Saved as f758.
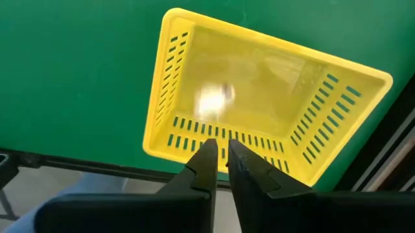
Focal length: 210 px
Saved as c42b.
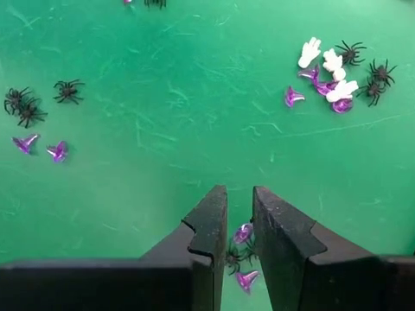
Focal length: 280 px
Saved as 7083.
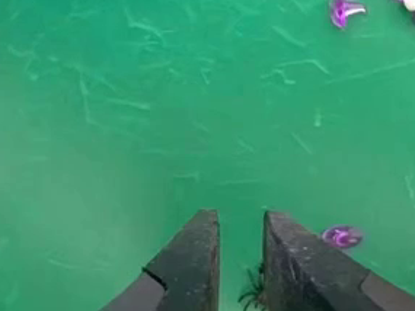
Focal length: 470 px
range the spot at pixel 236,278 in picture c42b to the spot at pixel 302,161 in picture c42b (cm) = 14
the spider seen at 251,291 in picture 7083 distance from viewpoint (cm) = 28
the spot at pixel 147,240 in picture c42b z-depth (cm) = 29
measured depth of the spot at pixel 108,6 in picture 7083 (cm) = 30
